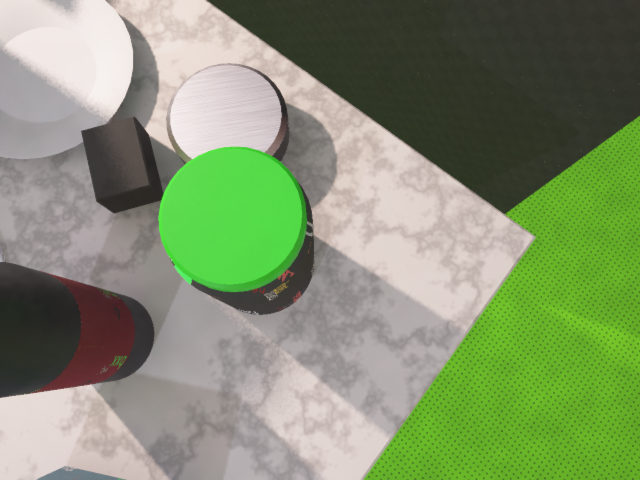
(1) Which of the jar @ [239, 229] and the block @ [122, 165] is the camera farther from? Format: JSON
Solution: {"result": "block"}
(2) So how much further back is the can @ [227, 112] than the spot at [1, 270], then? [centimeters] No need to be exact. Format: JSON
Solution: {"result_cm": 14}
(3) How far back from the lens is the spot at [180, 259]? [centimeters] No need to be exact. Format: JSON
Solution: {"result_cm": 24}
